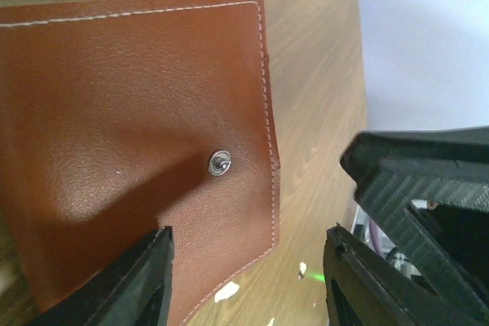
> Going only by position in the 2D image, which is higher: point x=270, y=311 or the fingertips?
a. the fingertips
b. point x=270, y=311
a.
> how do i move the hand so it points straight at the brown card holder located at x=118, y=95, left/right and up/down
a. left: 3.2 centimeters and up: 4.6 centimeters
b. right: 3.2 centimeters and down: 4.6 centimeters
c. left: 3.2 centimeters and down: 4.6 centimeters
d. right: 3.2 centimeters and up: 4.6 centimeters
a.
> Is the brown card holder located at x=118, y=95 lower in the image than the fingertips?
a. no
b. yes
a.
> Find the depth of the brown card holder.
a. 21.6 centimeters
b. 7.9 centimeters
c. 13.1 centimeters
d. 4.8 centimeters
b.
